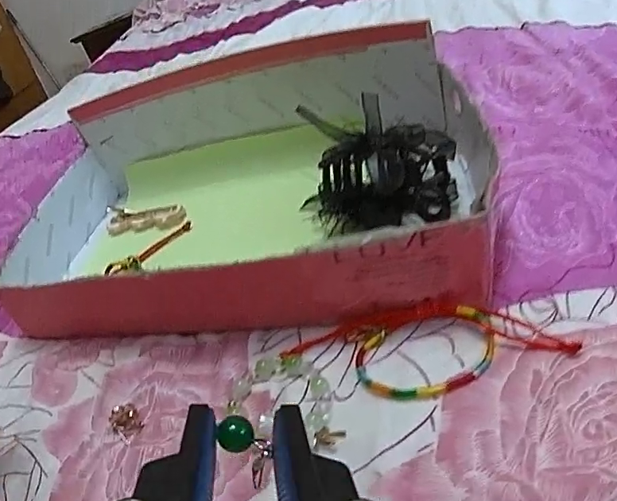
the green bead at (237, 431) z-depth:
4.7 in.
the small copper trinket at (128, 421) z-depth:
8.1 in.
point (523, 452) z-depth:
5.9 in.
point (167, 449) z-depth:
7.5 in.
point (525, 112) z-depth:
12.3 in.
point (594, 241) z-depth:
8.3 in.
